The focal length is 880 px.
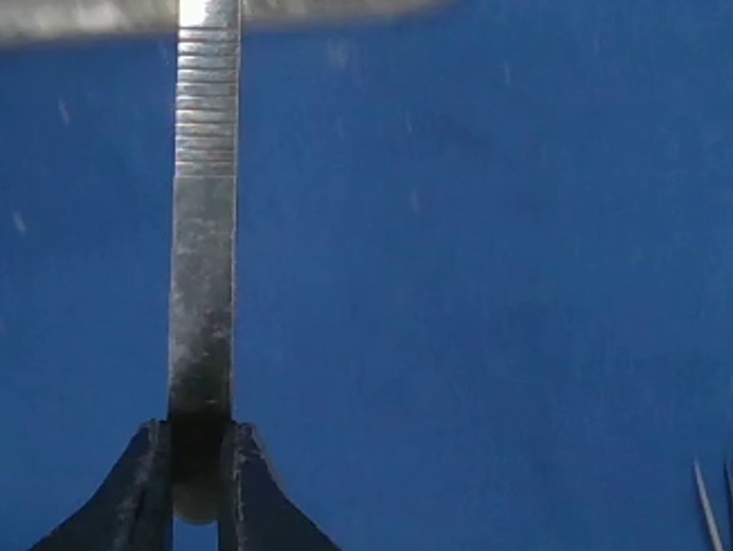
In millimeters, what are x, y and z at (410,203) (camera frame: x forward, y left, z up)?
(267, -12, 21)

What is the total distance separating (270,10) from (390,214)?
2.71 inches

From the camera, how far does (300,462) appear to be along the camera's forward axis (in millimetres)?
276

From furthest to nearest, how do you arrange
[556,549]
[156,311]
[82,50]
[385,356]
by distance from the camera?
[556,549]
[385,356]
[156,311]
[82,50]

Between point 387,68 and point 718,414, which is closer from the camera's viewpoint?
point 387,68

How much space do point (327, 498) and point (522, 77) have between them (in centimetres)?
14.3

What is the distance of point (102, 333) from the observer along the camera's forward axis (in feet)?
0.825

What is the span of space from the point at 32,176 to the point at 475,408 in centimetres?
15.5

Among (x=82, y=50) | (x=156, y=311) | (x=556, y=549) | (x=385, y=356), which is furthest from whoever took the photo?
(x=556, y=549)

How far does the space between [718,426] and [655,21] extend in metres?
0.137

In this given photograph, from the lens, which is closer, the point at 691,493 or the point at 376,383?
the point at 376,383

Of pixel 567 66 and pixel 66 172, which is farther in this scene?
pixel 567 66

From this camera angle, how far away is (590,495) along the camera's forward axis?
306 mm

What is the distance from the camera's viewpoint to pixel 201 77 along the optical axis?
12.4cm

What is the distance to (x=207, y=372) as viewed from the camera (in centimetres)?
13.3

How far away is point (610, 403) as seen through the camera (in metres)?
0.300

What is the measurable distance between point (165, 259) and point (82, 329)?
32 millimetres

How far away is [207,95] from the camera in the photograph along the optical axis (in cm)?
12.4

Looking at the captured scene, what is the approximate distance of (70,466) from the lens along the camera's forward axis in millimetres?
258

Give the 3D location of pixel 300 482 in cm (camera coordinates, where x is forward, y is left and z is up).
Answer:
(27.8, 2.1, -6.6)

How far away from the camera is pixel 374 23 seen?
252 mm

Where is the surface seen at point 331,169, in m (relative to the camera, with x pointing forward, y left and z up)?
(0.259, 0.011, 0.031)
